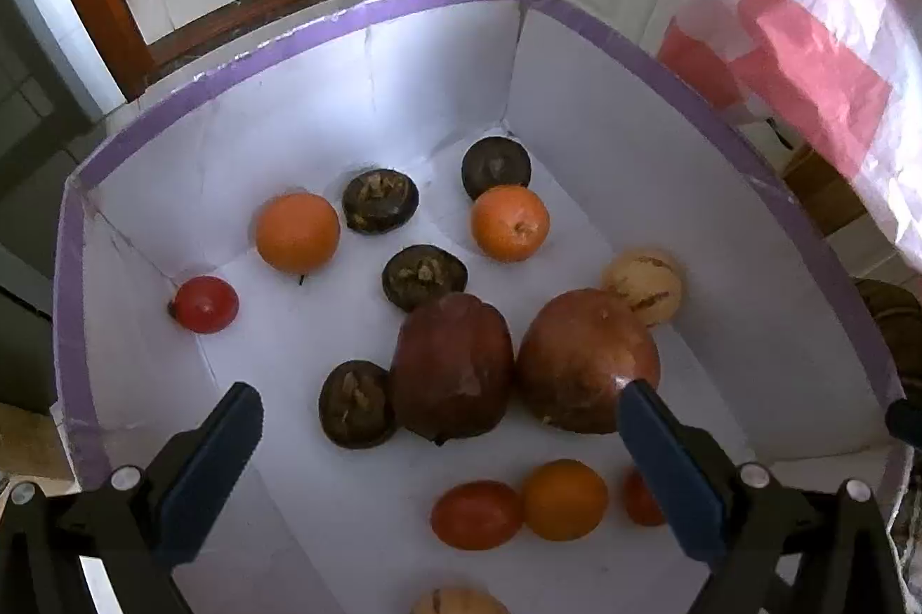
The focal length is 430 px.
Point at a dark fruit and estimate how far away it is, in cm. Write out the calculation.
Pixel: (421, 274)
Edge pixels: (383, 288), (459, 260)
Size in the image = √((459 - 383)² + (288 - 260)²) = 81 px
True size ≈ 4.0 cm
Distance = focal length · true size / size in the image = 430 · 4.0 / 81 = 21.2 cm
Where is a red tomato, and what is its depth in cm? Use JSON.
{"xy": [476, 514], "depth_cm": 16.0}
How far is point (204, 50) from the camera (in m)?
1.002
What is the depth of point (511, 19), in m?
0.202
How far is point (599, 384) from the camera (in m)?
0.157
